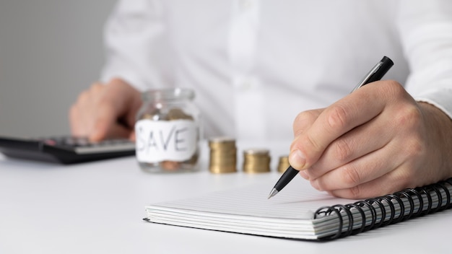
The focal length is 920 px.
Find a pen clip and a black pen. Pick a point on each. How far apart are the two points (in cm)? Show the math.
Pen clip: at (368, 76), depth: about 63.8 cm
Black pen: at (365, 81), depth: about 63.8 cm
Gap in the image plane: about 0.4 cm
Depth gap = 63.8 - 63.8 = 0.0 cm
Distance = sqrt(gap in the image plane^2 + depth gap^2) = sqrt(0.4^2 + 0.0^2) = 0.4 cm
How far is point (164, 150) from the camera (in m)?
0.787
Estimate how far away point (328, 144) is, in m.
0.605
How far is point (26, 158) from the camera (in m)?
0.929
